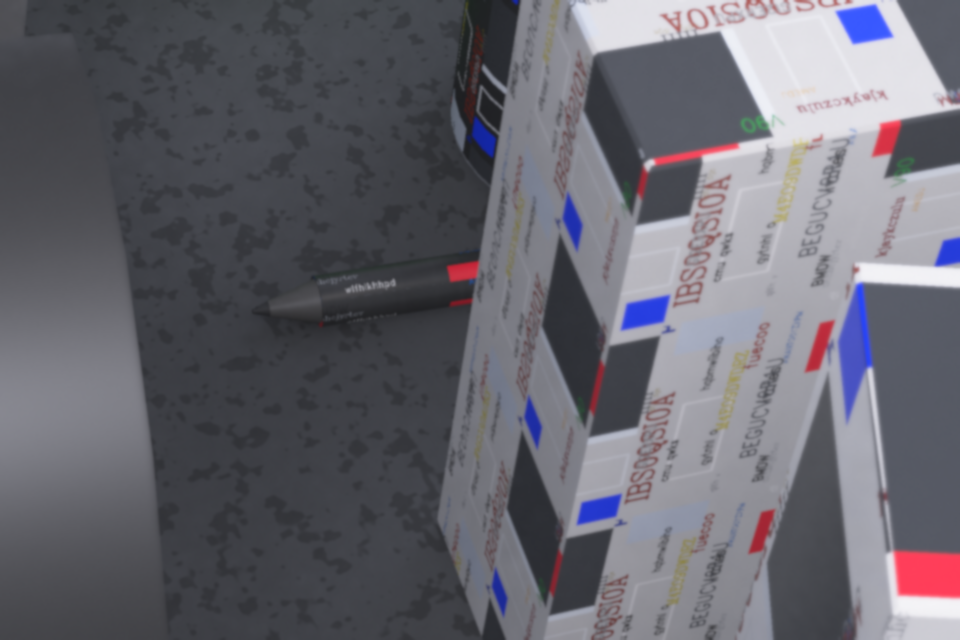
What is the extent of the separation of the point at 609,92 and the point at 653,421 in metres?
0.081

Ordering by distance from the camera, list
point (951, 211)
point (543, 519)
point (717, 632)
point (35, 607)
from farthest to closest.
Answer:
point (717, 632) > point (543, 519) > point (951, 211) > point (35, 607)

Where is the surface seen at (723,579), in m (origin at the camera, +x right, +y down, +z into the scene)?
(0.053, 0.056, 0.646)

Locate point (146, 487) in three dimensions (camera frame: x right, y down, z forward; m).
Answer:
(-0.033, 0.017, 0.297)

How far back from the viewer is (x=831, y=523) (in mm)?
509

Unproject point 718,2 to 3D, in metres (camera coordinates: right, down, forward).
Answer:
(0.044, -0.058, 0.548)

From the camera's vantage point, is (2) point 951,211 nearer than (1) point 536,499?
Yes

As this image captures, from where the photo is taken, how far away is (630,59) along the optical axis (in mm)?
537

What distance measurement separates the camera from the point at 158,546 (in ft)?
0.979

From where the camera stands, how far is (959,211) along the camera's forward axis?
0.562 meters

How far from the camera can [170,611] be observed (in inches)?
27.05

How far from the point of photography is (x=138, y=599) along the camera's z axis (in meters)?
0.299

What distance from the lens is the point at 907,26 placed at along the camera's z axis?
1.801 ft

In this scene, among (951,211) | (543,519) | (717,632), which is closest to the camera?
(951,211)

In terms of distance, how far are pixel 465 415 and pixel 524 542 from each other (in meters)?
0.039

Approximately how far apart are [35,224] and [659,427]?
0.300m

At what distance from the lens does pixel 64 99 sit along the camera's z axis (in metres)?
0.313

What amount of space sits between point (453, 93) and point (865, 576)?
1.058 feet

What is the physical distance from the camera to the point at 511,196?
1.976 ft

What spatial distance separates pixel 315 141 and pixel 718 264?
9.76 inches

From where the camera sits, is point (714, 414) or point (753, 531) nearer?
point (714, 414)

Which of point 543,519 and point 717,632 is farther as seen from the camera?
point 717,632

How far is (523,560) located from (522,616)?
0.016m
